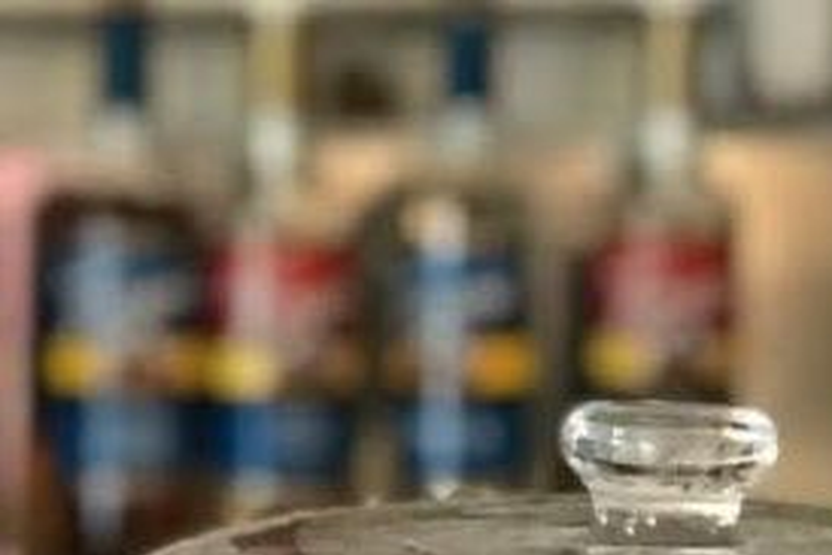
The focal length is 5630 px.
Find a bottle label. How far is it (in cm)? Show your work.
Pixel: (119, 350)
Edge pixels: (116, 216), (122, 477)
Apparent span = √((122 − 116)² + (477 − 216)²) = 261 px
True span ≈ 13.8 cm
Depth = focal length × true span / apparent span = 5630 × 13.8 / 261 = 297.7 cm
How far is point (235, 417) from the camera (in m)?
2.980
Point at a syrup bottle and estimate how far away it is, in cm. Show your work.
Pixel: (450, 304)
Edge pixels: (444, 492), (463, 19)
Apparent span = √((463 − 444)² + (492 − 19)²) = 473 px
True span ≈ 25.3 cm
Depth = focal length × true span / apparent span = 5630 × 25.3 / 473 = 301.1 cm
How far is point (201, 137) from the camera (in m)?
3.065
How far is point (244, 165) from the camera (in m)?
3.027
